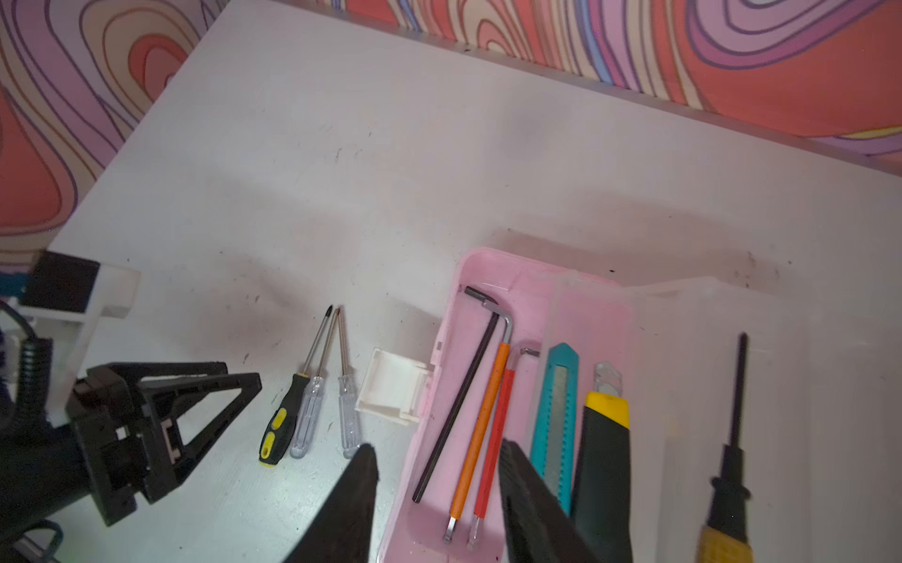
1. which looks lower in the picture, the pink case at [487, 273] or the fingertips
The fingertips
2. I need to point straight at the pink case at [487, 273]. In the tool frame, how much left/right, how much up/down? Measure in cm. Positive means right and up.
(6.0, -5.5)
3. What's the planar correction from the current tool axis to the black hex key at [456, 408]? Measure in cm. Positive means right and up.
(2.6, -16.2)
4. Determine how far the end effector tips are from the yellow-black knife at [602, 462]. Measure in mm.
178
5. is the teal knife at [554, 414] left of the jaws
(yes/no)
No
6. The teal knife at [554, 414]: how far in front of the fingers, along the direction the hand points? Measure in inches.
4.0
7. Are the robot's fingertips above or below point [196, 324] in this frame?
Below
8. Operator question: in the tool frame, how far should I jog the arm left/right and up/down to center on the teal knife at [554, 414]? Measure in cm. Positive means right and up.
(9.0, -9.8)
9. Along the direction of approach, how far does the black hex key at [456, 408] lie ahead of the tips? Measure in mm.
165
